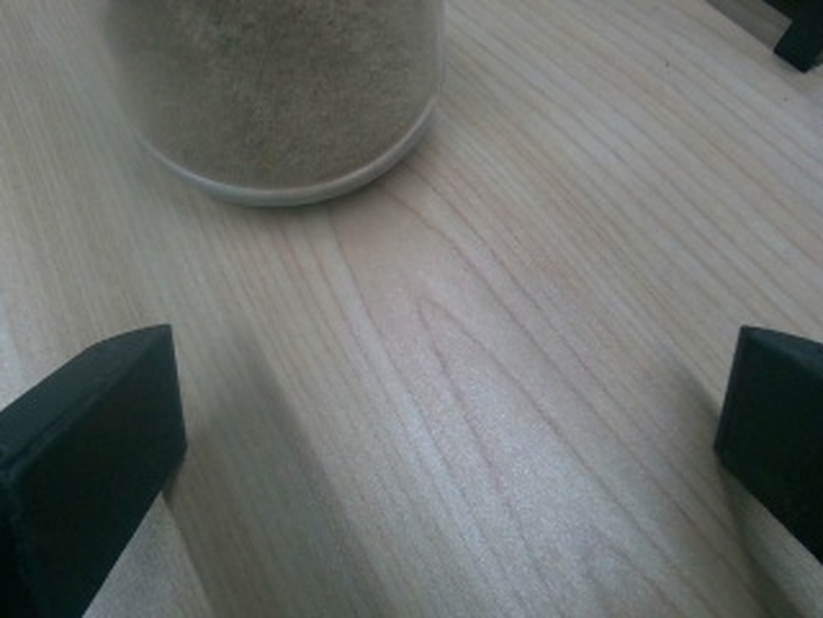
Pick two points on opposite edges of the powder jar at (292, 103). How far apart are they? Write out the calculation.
Actual size ≈ 7.7 cm
Opposite edges: (122, 103), (435, 103)
Size in the image = 435 − 122 = 313 px
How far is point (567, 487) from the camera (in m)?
0.12
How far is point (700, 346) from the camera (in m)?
0.13
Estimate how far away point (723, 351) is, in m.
0.13
